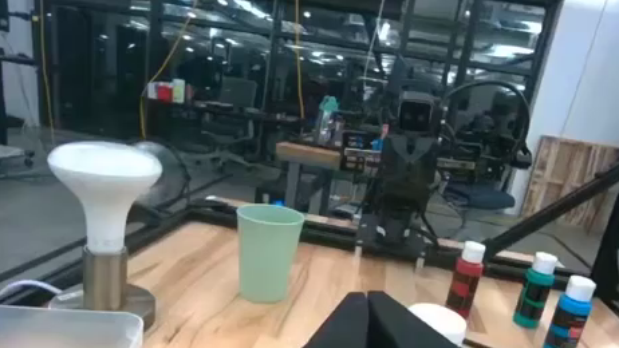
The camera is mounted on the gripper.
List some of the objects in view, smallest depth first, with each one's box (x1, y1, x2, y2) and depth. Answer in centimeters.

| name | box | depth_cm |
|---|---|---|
| white lamp | [48, 142, 162, 328] | 36.3 |
| green plastic cup | [237, 205, 304, 302] | 49.4 |
| green paint bottle | [513, 252, 557, 328] | 56.0 |
| red paint bottle | [446, 241, 485, 319] | 56.1 |
| office chair | [185, 76, 257, 169] | 431.7 |

